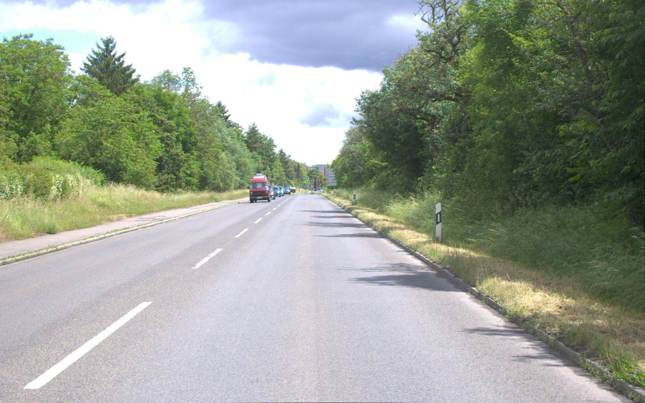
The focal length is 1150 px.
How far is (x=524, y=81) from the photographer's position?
35360mm

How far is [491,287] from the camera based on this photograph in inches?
630

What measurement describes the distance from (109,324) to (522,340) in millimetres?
4422

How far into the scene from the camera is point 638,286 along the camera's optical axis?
13.3 meters

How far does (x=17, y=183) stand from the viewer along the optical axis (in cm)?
4596

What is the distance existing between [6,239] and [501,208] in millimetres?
14157

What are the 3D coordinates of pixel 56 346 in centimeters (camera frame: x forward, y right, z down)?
(1086, -249, 140)

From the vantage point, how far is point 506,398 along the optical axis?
8360mm

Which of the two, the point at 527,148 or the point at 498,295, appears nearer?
the point at 498,295

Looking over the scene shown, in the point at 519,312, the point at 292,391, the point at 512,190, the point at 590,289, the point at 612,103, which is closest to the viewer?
the point at 292,391

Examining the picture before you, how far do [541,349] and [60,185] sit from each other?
4479cm

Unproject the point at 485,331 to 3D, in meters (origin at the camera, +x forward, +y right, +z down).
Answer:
(12.19, 1.75, 1.42)

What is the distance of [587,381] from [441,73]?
35.3m

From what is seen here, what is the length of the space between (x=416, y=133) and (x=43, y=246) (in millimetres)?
35949

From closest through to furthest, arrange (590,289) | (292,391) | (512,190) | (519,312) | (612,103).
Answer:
(292,391), (519,312), (590,289), (612,103), (512,190)

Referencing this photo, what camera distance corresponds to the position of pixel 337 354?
10432 millimetres

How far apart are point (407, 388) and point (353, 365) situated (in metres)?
1.11

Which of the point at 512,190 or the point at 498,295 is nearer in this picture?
the point at 498,295

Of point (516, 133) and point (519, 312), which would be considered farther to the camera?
point (516, 133)

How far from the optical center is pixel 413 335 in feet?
38.8

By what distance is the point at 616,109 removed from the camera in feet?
62.1

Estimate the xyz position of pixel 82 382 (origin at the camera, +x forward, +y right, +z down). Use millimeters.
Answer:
(8991, -1862, 1433)

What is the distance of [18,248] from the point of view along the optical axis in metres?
29.1
